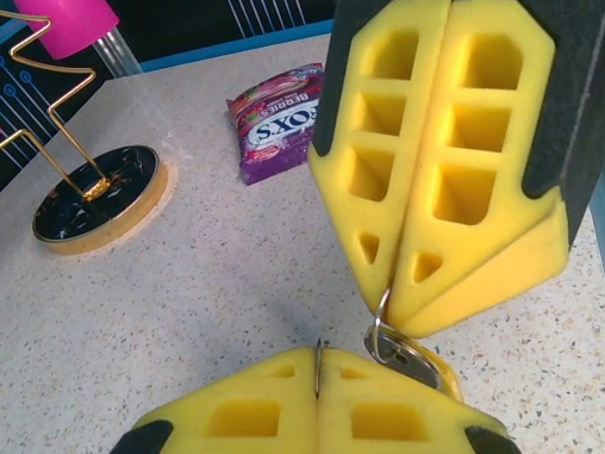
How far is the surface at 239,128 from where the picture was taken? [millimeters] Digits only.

497

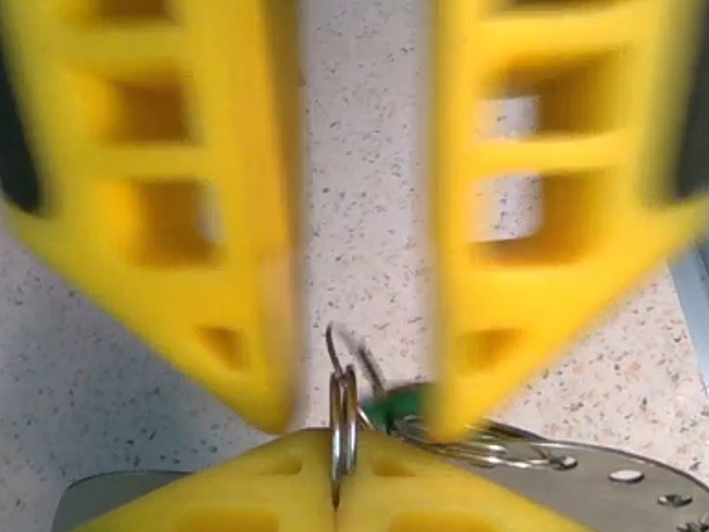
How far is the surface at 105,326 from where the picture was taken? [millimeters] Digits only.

354

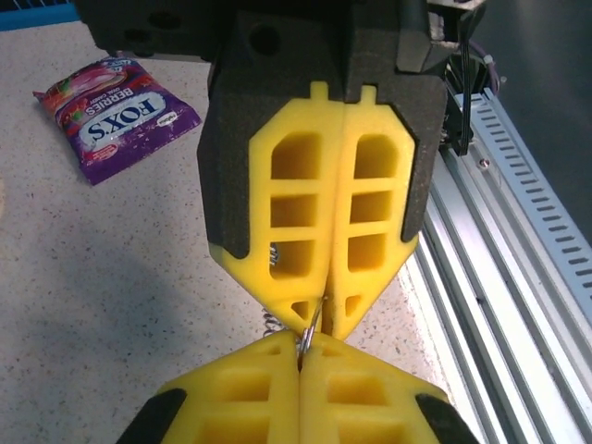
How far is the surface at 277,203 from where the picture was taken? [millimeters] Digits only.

85

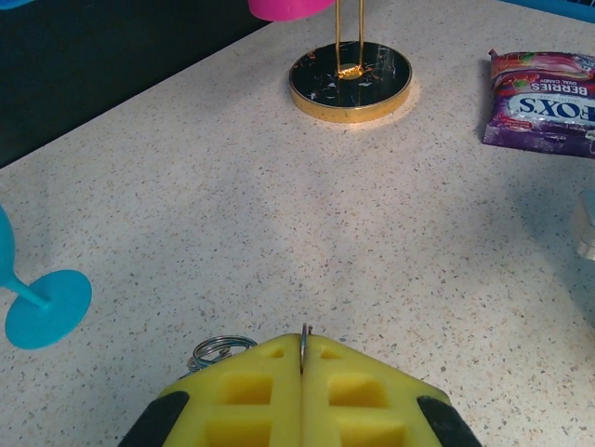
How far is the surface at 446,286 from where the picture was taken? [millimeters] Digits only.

295

